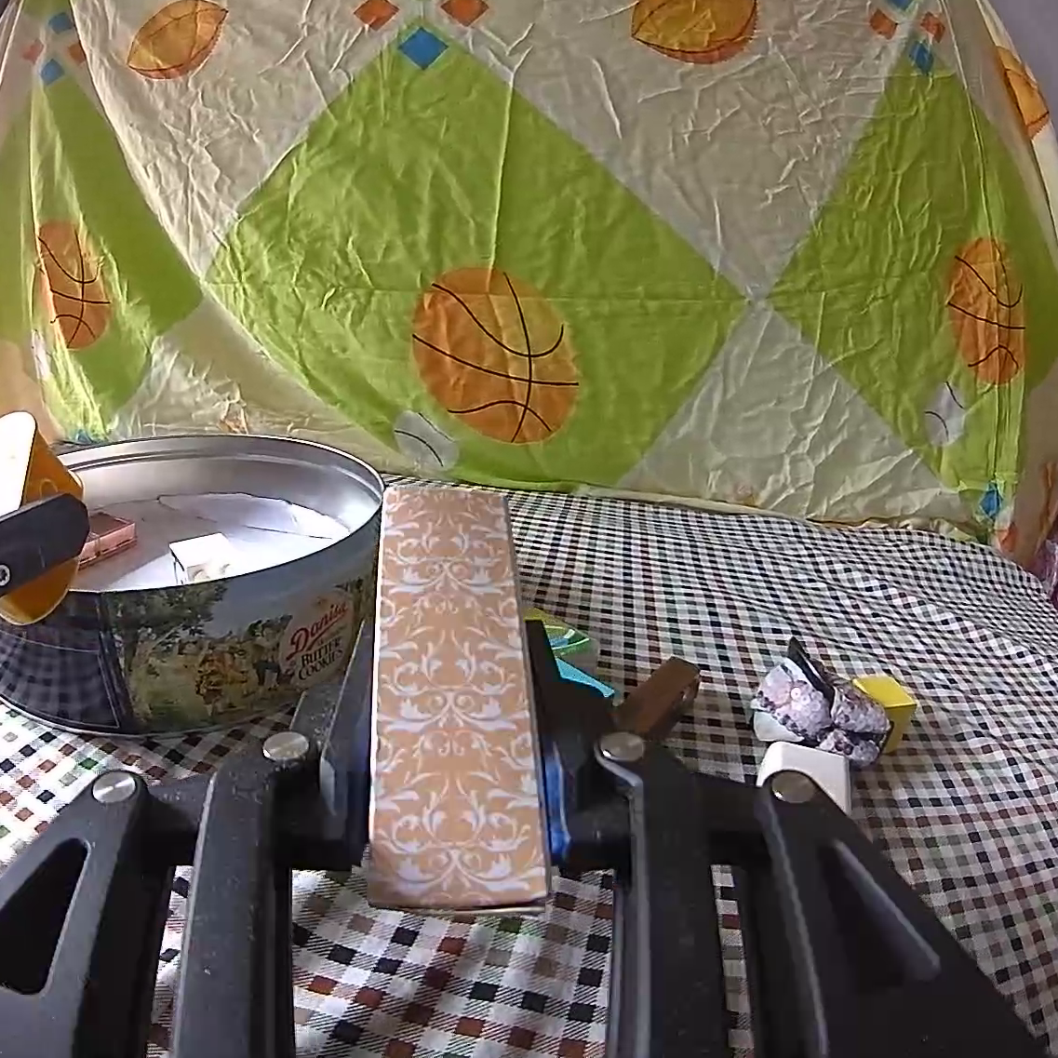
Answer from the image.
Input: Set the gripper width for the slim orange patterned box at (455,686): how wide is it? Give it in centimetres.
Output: about 2.4 cm
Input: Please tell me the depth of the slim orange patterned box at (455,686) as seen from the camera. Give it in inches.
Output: about 3.3 in
